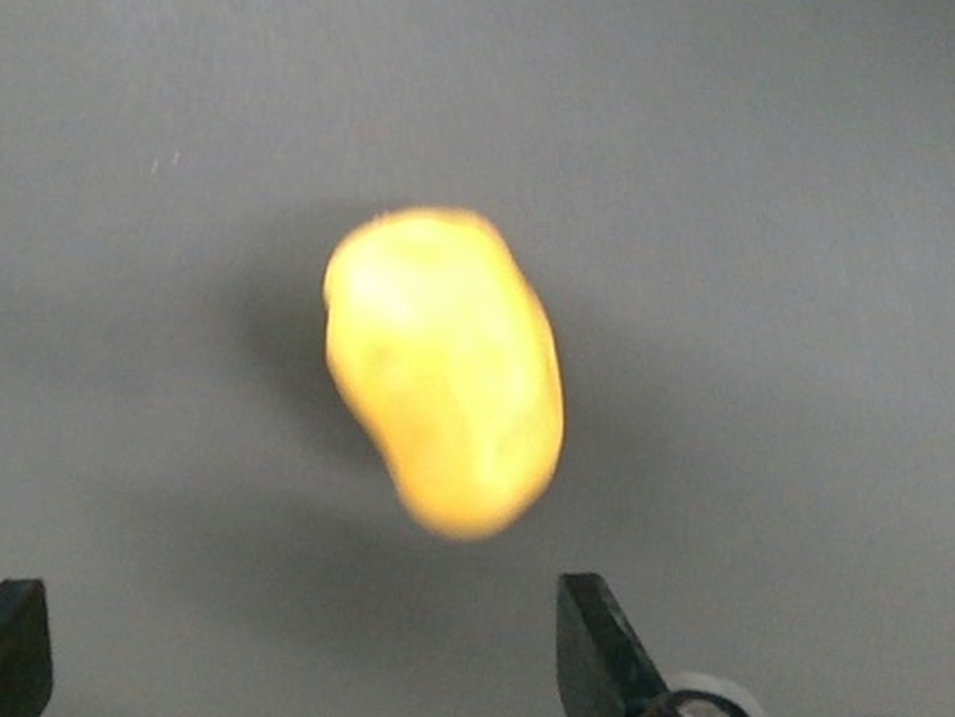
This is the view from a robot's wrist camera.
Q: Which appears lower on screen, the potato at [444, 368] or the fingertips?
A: In the camera image, the fingertips appear lower than the potato at [444, 368].
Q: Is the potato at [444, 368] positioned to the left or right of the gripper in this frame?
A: Right, that's it.
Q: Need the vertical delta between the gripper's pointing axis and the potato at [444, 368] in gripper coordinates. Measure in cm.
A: Shift 4.1cm up to line up.
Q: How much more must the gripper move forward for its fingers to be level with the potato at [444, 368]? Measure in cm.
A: That'd be 6.0cm.
